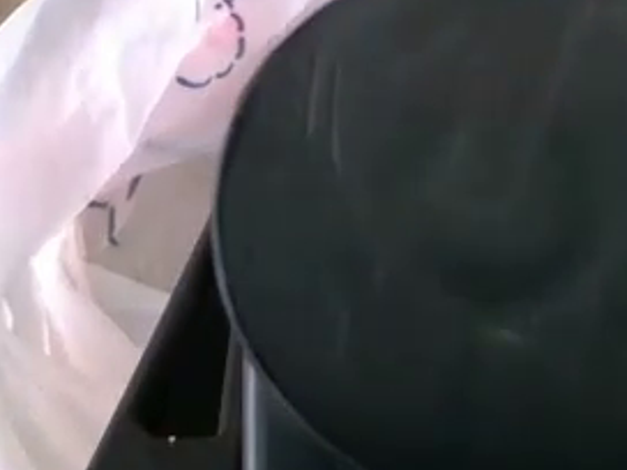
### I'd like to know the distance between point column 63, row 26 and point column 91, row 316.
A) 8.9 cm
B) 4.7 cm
A)

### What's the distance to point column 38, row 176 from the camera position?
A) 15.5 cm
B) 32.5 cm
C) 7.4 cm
A)

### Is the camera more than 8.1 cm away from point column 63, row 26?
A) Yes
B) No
A)

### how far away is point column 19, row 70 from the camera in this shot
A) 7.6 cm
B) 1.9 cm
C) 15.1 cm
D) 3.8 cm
C)

